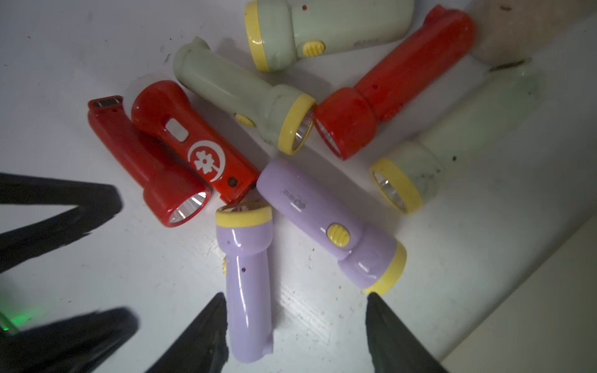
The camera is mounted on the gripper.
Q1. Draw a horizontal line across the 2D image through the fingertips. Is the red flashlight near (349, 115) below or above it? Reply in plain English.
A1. The red flashlight near (349, 115) appears above the fingertips in the 2D image.

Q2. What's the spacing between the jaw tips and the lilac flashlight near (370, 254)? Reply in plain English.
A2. Estimated at 7.0 cm.

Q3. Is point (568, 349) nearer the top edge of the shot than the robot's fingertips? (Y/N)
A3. N.

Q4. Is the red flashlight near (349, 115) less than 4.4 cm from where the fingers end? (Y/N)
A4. N

